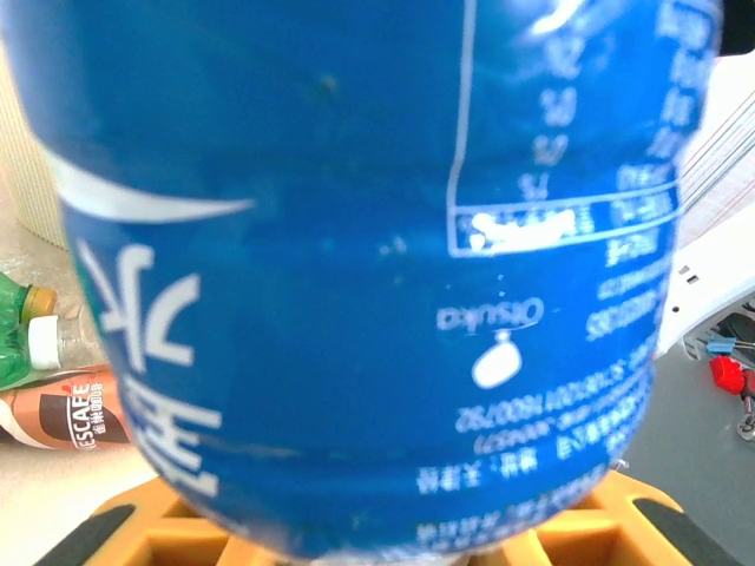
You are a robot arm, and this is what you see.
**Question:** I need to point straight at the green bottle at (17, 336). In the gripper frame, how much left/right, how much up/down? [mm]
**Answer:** 256mm left, 107mm down

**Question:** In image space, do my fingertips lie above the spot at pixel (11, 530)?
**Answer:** yes

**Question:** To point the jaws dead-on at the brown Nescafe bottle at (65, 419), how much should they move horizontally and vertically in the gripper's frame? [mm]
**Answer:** 200mm left, 137mm down

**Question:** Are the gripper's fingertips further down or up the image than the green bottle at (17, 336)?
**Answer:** down

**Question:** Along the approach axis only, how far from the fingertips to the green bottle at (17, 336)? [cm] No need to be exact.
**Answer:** 20cm

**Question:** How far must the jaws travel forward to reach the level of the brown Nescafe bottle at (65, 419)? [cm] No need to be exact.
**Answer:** 15cm

